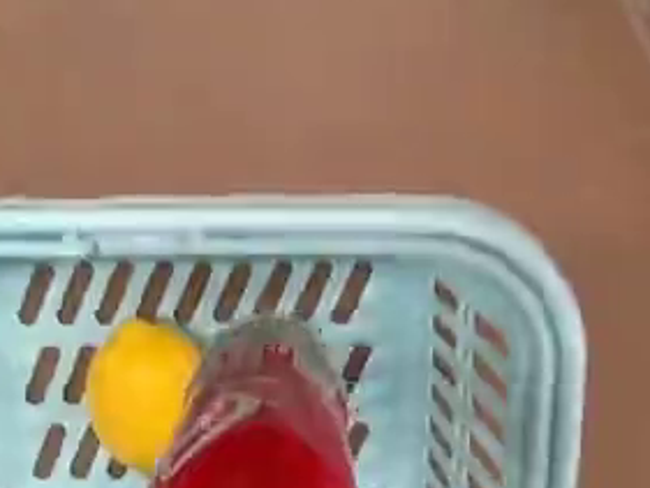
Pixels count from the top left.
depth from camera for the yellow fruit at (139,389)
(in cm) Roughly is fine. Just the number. 44
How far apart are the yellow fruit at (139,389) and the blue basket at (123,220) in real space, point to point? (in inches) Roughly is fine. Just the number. 6
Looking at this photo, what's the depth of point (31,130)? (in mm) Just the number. 478
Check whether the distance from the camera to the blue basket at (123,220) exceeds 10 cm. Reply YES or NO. YES
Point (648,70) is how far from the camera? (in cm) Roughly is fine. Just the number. 48
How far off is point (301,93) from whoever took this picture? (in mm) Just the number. 479
